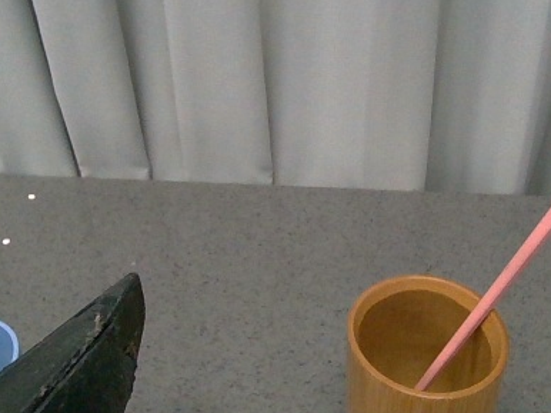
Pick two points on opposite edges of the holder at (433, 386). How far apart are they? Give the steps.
Actual size ≈ 7.5 cm
Edge pixels: (349, 386), (500, 386)
Size in pixels = 500 - 349 = 151 px
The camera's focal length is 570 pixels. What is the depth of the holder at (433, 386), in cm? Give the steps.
Depth = focal length * actual size / size in pixels = 570 * 7.5 / 151 = 28.3 cm
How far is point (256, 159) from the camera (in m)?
0.626
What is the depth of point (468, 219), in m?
0.583
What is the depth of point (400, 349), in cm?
34.6
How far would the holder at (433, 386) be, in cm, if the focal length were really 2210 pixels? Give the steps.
Depth = focal length * actual size / size in pixels = 2210 * 7.5 / 151 = 109.8 cm
